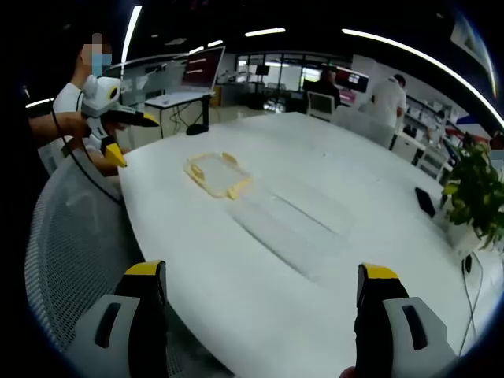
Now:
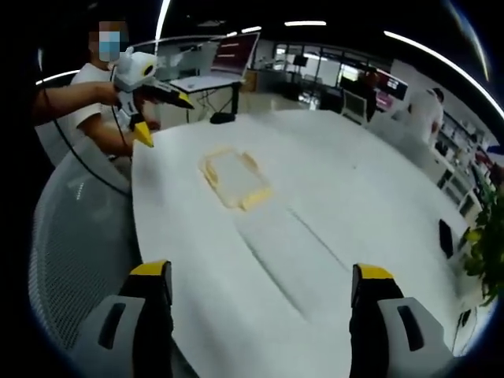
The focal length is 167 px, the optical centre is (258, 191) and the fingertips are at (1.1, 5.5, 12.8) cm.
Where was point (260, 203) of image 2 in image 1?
[245, 191]
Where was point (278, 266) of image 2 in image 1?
[272, 239]
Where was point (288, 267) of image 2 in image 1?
[282, 238]
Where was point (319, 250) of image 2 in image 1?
[308, 222]
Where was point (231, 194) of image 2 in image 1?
[218, 188]
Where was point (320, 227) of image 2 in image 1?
[305, 204]
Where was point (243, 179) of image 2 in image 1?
[226, 175]
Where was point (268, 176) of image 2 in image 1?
[249, 169]
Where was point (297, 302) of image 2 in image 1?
[298, 267]
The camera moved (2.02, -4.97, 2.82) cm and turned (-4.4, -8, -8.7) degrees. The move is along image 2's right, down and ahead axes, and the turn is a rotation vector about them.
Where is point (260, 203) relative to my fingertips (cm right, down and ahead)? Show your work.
Match in image 1: (245, 191)
Lens distortion: small
Without the rotation = (245, 191) rotated by (4.4, 8, 8.7) degrees = (269, 178)
Parallax in y = 178 - 203 = -25 px
Pixels from centre = 178 - 191 = -13 px
Depth = (focal length * move down - pixels from centre * move ahead) / parallax = (167 * (-4.97) - (-13) * 2.82) / (-25) = (-829.99 - (-36.66)) / (-25) = -793.33 / (-25) = 31.7 cm
Right of the camera = (x - centre x) * depth / focal length = (260 - 258) * 31.7 / 167 = 0.4 cm
Down from the camera = (y - centre y) * depth / focal length = (203 - 191) * 31.7 / 167 = 2.3 cm
From the fingertips = (right, down, depth) - fingertips = (0.4, 2.3, 31.7) - (1.1, 5.5, 12.8) = (-0.7, -3.2, 18.9) cm
Between the fingers? no
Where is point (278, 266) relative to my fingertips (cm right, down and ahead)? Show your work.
Match in image 1: (272, 239)
Lens distortion: too large to triangulate
Depth by eye: about 23.0 cm
Right of the camera: about 2.9 cm
Down from the camera: about 11.2 cm
From the fingertips = (right, down, depth) - fingertips = (2.9, 11.2, 23.0) - (1.1, 5.5, 12.8) = (1.8, 5.7, 10.2) cm
Between the fingers? no
